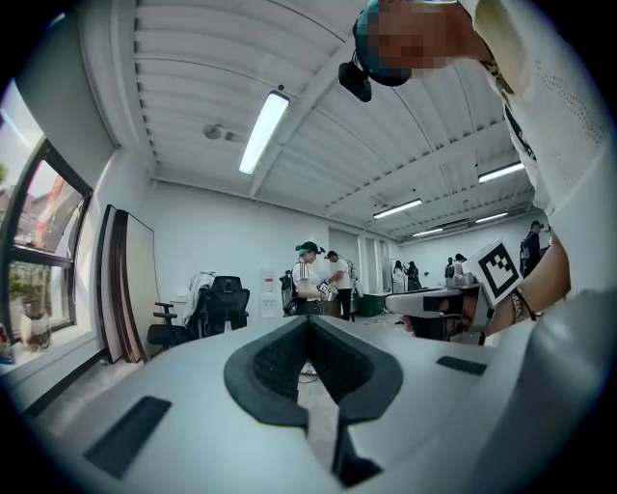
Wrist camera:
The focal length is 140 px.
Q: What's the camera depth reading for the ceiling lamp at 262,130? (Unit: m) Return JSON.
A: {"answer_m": 1.23}
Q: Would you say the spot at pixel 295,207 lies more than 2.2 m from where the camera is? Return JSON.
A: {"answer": true}
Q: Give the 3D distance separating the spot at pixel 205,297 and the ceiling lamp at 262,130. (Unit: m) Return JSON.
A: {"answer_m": 1.94}
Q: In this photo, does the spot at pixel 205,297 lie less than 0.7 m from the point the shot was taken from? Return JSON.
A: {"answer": false}
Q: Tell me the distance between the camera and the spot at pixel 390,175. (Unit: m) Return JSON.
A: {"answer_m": 2.39}
